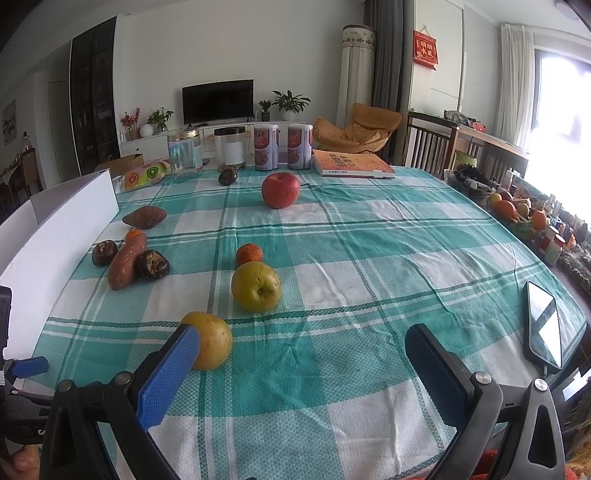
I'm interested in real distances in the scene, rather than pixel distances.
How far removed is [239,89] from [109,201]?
268.0 cm

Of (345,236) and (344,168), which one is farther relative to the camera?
(344,168)

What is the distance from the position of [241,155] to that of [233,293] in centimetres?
47.9

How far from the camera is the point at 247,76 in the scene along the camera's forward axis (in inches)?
94.09

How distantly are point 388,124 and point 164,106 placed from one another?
8.488 feet

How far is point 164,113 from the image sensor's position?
239.5 centimetres

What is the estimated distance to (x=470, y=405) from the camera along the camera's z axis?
0.048m

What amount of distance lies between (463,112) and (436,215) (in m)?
2.819

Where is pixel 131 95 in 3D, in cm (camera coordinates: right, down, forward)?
(-206.9, -186.3, 215.1)

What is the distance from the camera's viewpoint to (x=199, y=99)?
240.3 centimetres

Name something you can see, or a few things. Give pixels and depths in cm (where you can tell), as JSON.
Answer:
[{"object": "book", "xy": [353, 164], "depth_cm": 61.2}, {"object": "teal checked tablecloth", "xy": [337, 284], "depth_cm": 27.2}, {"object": "red apple", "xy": [281, 190], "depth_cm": 40.3}, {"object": "small orange", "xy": [249, 254], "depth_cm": 28.1}, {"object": "phone", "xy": [543, 325]}]

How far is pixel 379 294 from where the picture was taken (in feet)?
0.845

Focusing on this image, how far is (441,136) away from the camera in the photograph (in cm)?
169.2

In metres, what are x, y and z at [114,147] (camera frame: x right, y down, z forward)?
(-2.364, -1.250, 2.360)

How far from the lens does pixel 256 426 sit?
0.137 metres

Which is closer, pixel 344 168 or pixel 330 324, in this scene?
pixel 330 324

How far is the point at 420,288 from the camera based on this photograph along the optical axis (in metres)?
0.265

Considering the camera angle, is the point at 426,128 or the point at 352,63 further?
the point at 352,63
